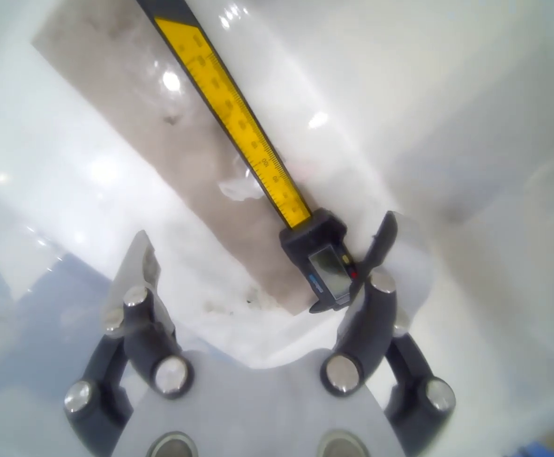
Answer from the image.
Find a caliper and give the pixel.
(236, 123)
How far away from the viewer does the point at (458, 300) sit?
~18.5 cm
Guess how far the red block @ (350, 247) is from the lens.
not visible
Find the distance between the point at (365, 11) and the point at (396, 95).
~4.0 cm
